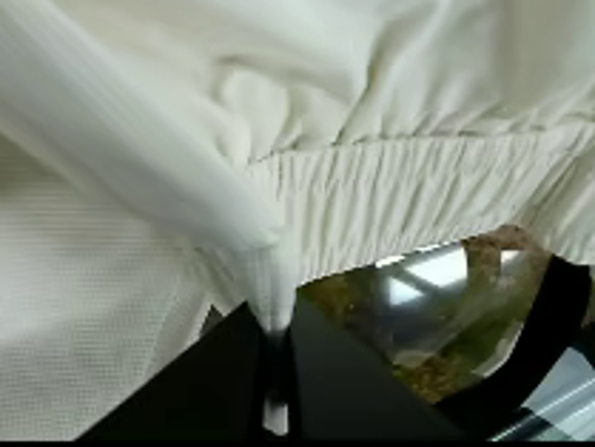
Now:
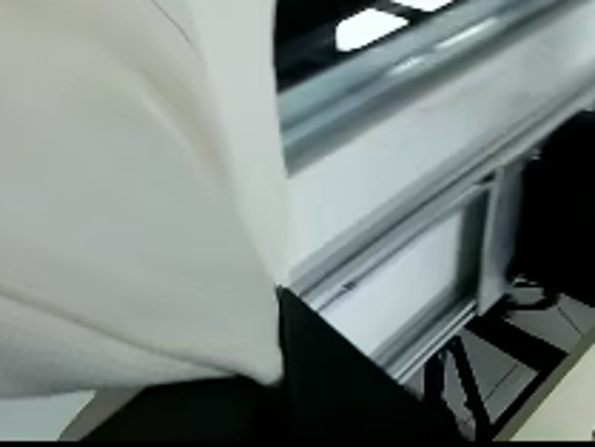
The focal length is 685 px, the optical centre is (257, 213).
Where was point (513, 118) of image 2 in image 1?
out of view
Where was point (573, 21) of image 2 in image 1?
out of view
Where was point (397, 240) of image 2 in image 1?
out of view
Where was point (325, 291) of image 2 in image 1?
out of view
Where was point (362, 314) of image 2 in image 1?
out of view
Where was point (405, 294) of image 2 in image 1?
out of view
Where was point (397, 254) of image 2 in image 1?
out of view
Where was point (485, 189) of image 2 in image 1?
out of view
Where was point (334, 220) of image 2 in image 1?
out of view
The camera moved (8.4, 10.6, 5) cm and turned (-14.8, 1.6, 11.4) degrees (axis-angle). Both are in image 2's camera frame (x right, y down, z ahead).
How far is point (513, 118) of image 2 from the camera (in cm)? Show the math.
Match in image 1: out of view, so can't triangulate
Depth ≈ 49.8 cm
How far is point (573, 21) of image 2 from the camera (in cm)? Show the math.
Match in image 1: out of view, so can't triangulate
Depth ≈ 49.2 cm
